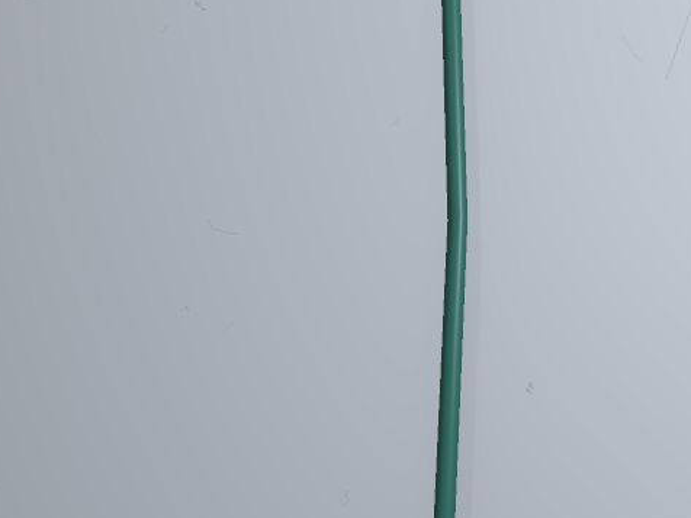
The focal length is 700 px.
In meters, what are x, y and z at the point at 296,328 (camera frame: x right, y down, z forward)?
(-0.012, 0.018, 0.175)

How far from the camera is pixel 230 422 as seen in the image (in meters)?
0.172

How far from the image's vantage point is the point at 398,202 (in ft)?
0.589

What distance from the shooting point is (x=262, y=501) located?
167 mm

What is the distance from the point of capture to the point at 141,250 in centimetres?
18.2

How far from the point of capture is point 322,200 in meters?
0.181

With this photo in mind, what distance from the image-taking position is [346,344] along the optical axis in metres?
0.173

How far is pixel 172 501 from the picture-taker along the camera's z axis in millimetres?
169

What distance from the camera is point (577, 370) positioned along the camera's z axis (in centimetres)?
16.8

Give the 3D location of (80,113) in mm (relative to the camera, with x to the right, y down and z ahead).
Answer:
(-72, -39, 191)

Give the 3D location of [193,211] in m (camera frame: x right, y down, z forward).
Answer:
(-0.040, -0.013, 0.183)

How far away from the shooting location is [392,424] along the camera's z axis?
6.64 inches

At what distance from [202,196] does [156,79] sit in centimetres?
3.6
